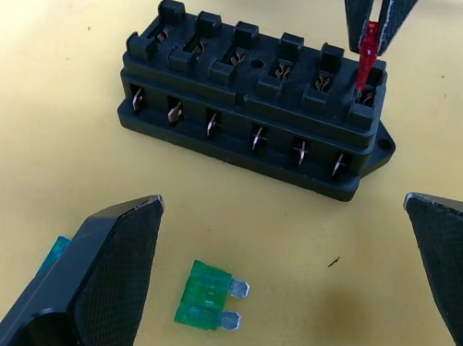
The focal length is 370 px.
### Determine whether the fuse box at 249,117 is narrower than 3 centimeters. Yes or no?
no

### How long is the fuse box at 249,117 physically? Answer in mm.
106 millimeters

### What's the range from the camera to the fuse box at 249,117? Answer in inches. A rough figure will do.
5 inches

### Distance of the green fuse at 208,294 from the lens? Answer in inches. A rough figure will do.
4 inches

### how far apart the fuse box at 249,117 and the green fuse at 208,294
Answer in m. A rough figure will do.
0.06 meters

